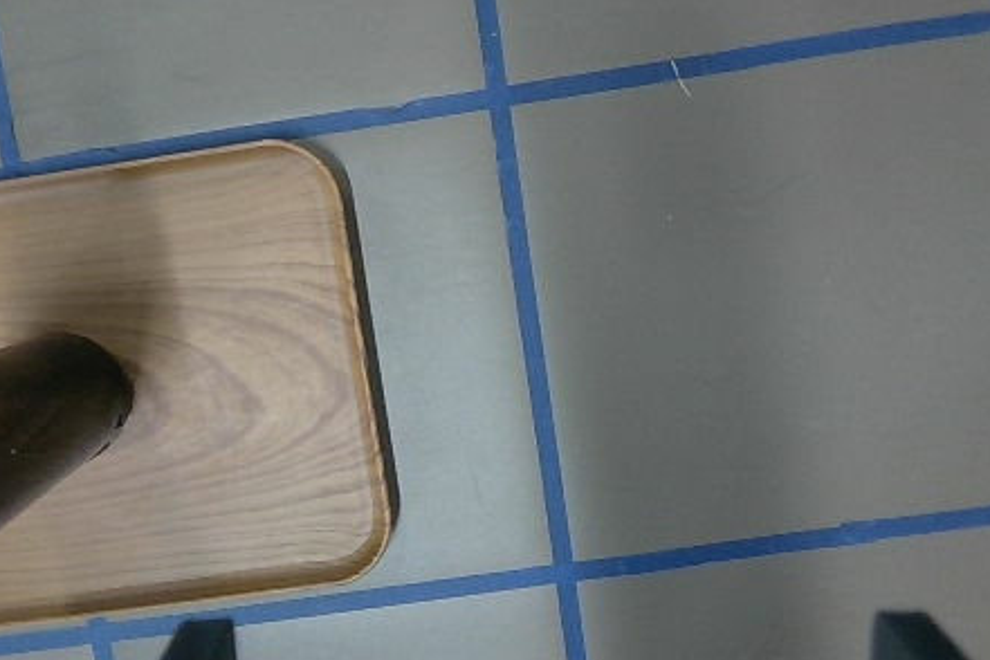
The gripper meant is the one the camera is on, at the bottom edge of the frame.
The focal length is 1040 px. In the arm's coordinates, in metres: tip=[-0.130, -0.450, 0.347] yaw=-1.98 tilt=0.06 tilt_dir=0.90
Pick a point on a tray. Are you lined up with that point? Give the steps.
Tray: at (198, 263)
Spot straight below the gripper: (532, 319)
Gap right in the picture ≈ -0.166 m
Gap up in the picture ≈ 0.027 m
Picture right, in the arm's axes = (cos(yaw), sin(yaw)) = (cos(-1.98), sin(-1.98)) = (-0.398, -0.917)
Picture up, in the arm's axes = (-sin(yaw), cos(yaw)) = (0.917, -0.398)
Move = gap right × picture right + gap up × picture up = -0.166 × (-0.398, -0.917) + 0.027 × (0.917, -0.398) = (0.091, 0.141) m
New position = tip + move = (-0.130, -0.450) + (0.091, 0.141) = (-0.039, -0.309) m
Length of the move = √(0.091² + 0.141²) = 0.168 m
Lined up (within 0.02 m)? 0.168 ≥ 0.02, so no
